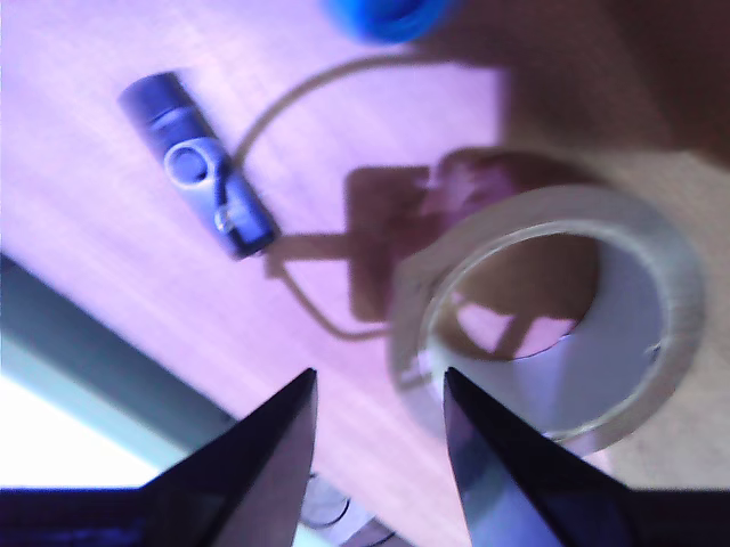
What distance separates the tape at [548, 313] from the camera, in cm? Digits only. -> 22.1
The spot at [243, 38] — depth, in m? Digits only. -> 0.175
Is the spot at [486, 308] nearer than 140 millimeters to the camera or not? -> No
